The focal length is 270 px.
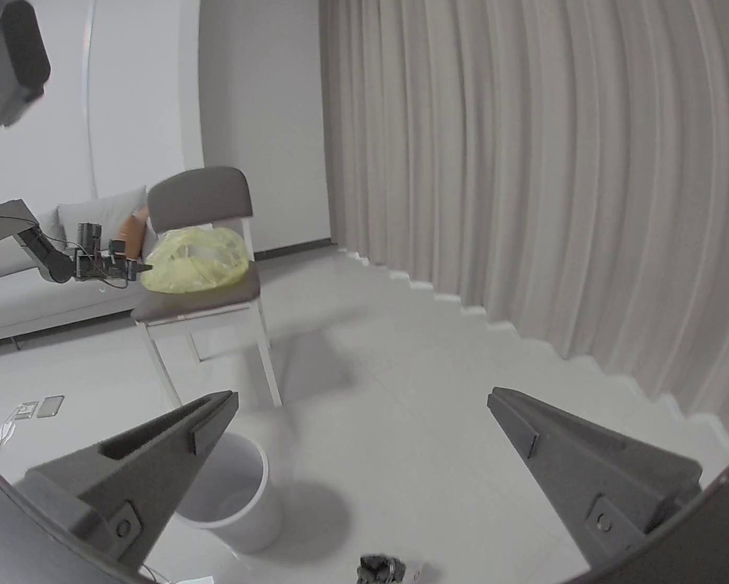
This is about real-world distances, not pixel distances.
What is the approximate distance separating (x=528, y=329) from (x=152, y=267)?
1.426m

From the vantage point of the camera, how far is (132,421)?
75.7cm

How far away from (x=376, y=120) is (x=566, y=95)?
1252 mm

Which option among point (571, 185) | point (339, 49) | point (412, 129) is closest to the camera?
point (571, 185)

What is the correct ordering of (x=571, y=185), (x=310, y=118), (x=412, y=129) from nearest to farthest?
(x=571, y=185), (x=412, y=129), (x=310, y=118)

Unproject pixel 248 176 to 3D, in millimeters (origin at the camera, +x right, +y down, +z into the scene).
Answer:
(-1004, -975, 2071)

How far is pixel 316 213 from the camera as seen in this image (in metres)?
2.493

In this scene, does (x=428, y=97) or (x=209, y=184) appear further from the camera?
(x=428, y=97)

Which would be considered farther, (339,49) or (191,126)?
(339,49)

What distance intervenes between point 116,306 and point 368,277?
1.642m

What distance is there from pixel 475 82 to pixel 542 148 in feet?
1.465

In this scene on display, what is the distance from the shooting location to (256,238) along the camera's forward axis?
2.316 metres

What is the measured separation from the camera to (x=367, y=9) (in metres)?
1.280

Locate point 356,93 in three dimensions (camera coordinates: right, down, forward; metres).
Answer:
(-0.056, -1.464, 1.681)

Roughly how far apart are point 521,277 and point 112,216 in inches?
97.94

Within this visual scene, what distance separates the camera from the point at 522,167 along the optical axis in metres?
0.947

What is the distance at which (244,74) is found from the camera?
172.7 centimetres

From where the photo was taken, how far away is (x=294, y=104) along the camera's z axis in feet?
6.631

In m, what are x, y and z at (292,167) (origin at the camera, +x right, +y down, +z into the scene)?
(-0.654, -1.113, 2.227)

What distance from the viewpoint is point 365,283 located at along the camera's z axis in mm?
1833

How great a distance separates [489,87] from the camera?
94.5cm

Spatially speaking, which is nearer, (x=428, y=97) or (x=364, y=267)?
(x=428, y=97)

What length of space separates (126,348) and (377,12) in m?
2.603
